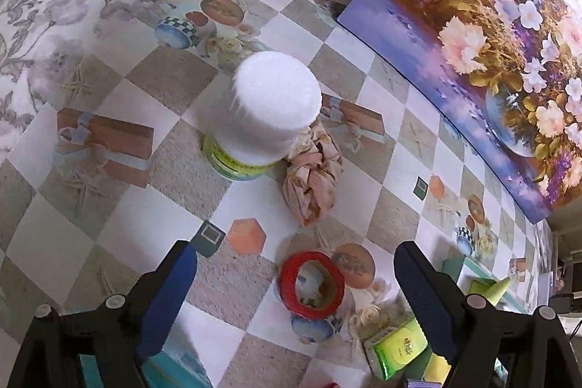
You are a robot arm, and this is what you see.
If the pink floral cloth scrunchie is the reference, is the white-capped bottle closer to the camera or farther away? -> closer
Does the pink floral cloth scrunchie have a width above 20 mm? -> Yep
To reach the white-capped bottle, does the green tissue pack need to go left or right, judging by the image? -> left
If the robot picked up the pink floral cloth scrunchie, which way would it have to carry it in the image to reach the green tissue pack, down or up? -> down
